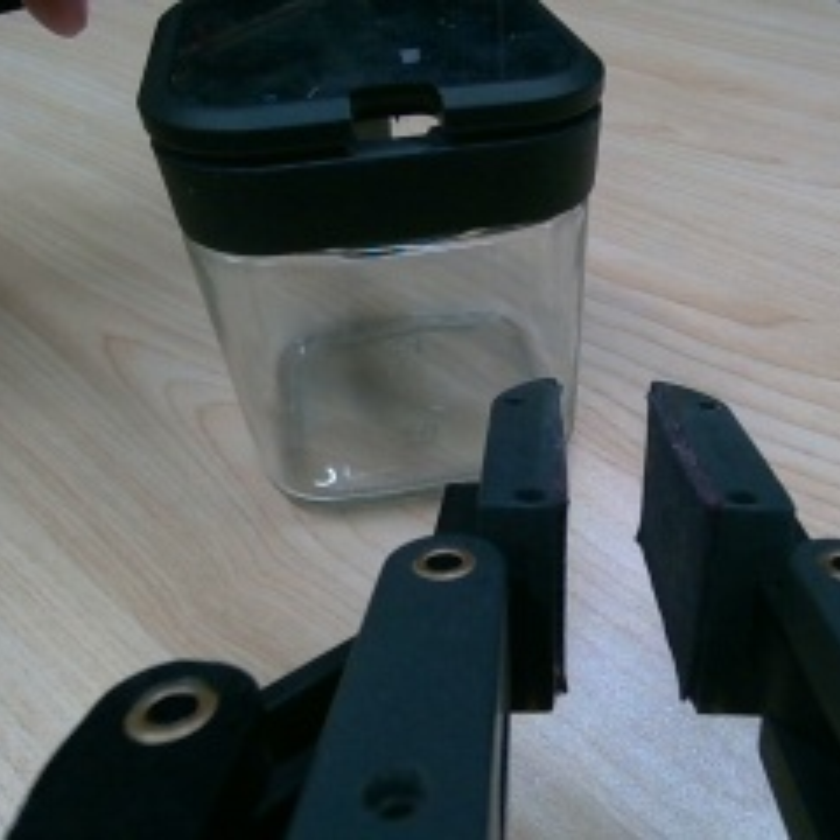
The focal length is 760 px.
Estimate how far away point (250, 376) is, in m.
0.153
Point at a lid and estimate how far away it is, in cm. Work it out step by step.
Position in the image: (278, 75)
Edge pixels: (145, 80), (600, 80)
Span in the image = 600 - 145 = 455 px
Actual span ≈ 7.6 cm
Depth = focal length × actual span / span in the image = 760 × 7.6 / 455 = 12.7 cm
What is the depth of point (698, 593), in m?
0.078
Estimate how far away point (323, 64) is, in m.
0.126
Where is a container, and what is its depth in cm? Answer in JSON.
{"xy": [376, 131], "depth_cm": 12.3}
